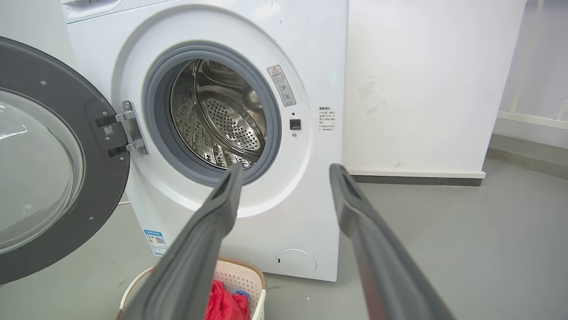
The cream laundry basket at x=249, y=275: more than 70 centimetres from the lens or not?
No.
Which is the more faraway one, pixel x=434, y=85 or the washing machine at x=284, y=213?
Pixel x=434, y=85.
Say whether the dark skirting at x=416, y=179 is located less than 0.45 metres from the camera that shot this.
No.
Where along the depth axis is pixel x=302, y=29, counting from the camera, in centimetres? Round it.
Roughly 37 centimetres.
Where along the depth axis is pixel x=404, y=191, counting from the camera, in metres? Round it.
Roughly 1.02 metres.
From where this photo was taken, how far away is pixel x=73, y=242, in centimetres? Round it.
Roughly 48 centimetres.
